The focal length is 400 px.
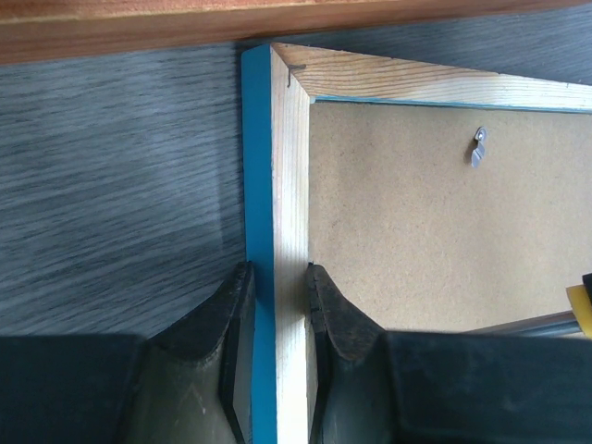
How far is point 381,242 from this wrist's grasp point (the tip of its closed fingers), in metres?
0.054

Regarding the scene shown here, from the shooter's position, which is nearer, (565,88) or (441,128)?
(441,128)

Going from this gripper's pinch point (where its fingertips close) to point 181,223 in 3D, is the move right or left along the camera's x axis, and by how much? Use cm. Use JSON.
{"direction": "left", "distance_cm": 3.1}

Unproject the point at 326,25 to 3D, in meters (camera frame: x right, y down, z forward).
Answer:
(0.010, -0.067, 0.137)

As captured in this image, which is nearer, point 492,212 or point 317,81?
point 317,81

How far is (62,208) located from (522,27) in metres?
0.248

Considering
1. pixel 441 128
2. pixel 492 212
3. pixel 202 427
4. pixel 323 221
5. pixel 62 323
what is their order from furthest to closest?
1. pixel 492 212
2. pixel 441 128
3. pixel 323 221
4. pixel 62 323
5. pixel 202 427

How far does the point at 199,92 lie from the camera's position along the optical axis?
0.130 metres

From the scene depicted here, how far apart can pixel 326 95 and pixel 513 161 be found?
0.142m

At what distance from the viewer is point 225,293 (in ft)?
0.359

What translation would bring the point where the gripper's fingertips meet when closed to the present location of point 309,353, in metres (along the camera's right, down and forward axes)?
(0.012, 0.031, 0.000)

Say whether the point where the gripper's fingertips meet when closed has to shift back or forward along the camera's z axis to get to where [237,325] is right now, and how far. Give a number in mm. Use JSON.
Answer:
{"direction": "back", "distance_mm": 48}

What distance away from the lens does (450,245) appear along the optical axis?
0.675 ft

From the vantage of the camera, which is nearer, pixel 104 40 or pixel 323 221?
pixel 104 40

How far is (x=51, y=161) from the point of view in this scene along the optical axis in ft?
0.357

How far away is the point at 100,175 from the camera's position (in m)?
0.117

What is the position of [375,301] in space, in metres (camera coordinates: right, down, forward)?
(0.036, 0.036, 0.182)

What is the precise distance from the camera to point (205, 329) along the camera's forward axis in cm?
8.4

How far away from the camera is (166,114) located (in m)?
0.125

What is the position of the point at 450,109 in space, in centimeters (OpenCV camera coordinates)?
(7.1, -5.2, 18.8)

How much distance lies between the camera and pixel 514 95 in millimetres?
198

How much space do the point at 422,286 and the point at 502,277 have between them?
2.88 inches

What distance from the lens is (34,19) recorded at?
0.065 m

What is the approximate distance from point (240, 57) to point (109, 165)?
0.057 metres

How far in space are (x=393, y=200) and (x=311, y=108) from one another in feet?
0.192

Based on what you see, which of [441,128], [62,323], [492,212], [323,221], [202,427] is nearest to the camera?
[202,427]

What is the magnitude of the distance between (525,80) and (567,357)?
205mm
